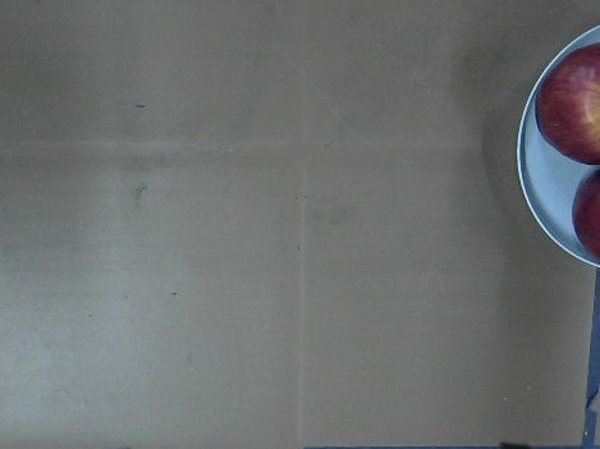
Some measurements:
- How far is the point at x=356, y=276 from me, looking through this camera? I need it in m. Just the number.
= 0.457
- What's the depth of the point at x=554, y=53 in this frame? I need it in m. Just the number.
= 0.450
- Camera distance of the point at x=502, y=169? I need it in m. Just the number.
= 0.456
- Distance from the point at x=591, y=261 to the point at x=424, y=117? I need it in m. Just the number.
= 0.162
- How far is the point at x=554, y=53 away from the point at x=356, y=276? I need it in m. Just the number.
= 0.221
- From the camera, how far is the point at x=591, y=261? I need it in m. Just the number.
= 0.443
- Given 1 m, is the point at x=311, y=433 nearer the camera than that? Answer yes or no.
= Yes
